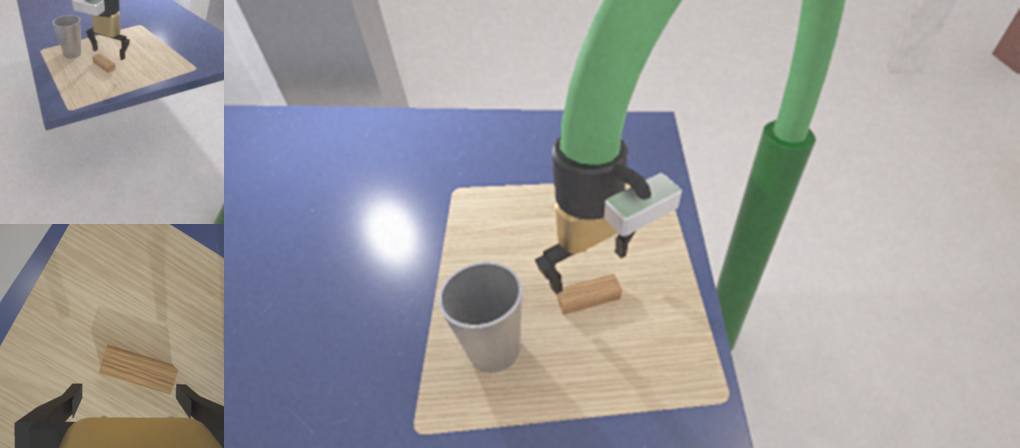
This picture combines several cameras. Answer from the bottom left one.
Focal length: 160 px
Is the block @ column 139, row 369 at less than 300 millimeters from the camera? yes
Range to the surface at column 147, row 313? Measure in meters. Looks like 0.17 meters.
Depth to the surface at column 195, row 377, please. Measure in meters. 0.18 meters or so.
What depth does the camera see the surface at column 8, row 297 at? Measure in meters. Estimated at 0.18 meters.
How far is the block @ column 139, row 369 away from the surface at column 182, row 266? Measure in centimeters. 12 centimeters
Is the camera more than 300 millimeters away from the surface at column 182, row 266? no
